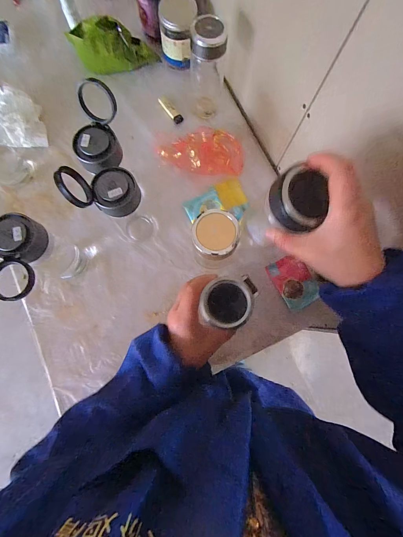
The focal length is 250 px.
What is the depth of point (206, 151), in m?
0.521
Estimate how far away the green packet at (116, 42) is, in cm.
57.0
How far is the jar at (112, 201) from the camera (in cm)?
42.3
